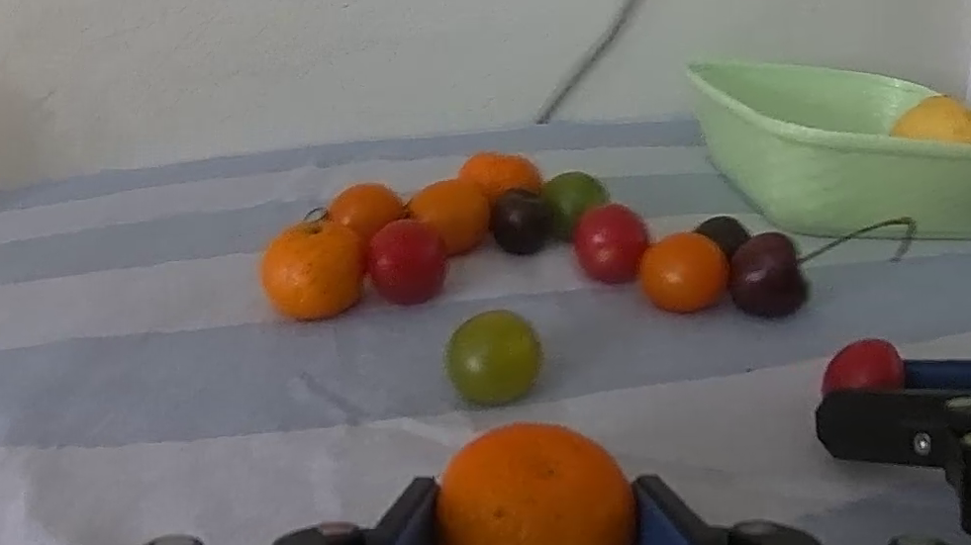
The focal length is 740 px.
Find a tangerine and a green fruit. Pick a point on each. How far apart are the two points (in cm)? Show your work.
Tangerine: pixel (310, 270), depth ≈ 23.5 cm
Green fruit: pixel (491, 354), depth ≈ 20.3 cm
Gap in the image plane ≈ 6.8 cm
Depth gap = 23.5 − 20.3 = 3.2 cm
Total distance = √(gap in the image plane² + depth gap²) = √(6.8² + 3.2²) = 7.5 cm
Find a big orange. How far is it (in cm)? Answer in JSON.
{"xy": [535, 515], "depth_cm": 13.2}
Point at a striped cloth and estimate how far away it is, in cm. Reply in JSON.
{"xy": [41, 382], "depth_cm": 20.8}
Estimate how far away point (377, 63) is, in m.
0.45
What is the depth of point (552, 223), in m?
0.29
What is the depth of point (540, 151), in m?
0.43
